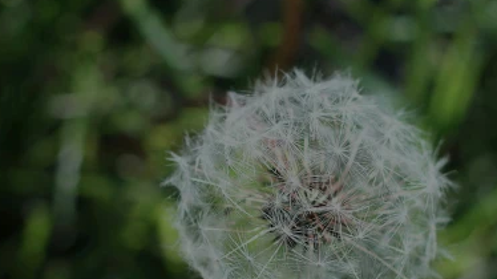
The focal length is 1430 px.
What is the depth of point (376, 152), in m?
0.23
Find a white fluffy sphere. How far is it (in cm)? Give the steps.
Pixel: (310, 207)
Edge pixels: (174, 173), (435, 242)
Apparent size = √((435 − 174)² + (242 − 173)²) = 270 px
Physical size ≈ 4.3 cm
Depth = focal length × physical size ÷ apparent size = 1430 × 4.3 ÷ 270 = 22.8 cm
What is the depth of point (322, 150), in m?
0.23
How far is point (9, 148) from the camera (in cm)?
30.8
